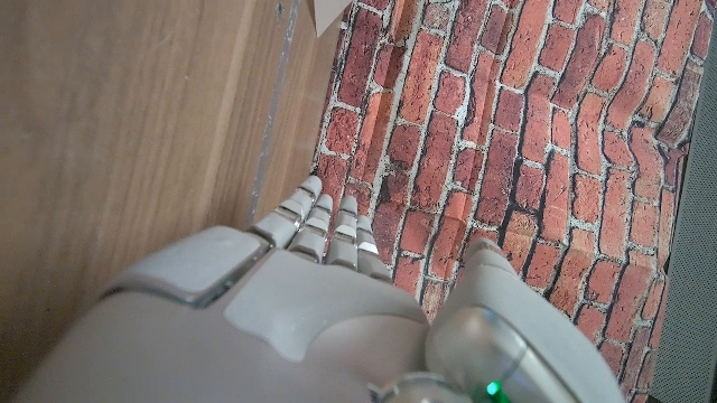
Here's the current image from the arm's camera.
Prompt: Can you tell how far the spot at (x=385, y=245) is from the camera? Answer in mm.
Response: 539 mm

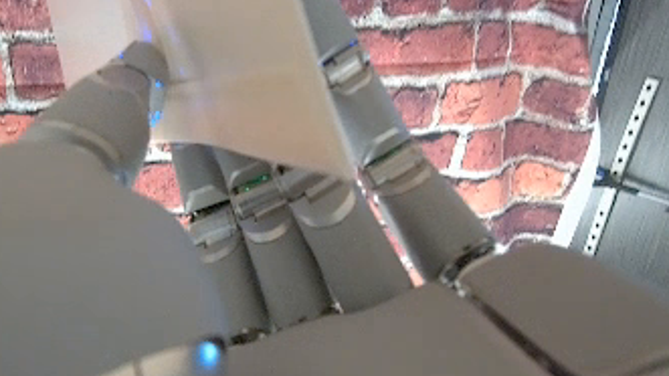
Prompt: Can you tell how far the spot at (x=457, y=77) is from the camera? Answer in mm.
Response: 652 mm

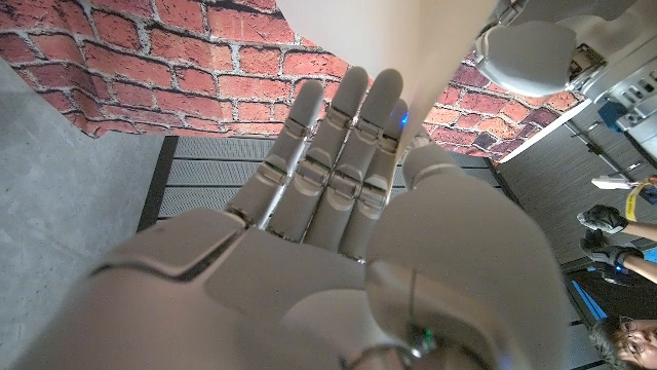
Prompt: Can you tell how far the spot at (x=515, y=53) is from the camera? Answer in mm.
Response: 159 mm

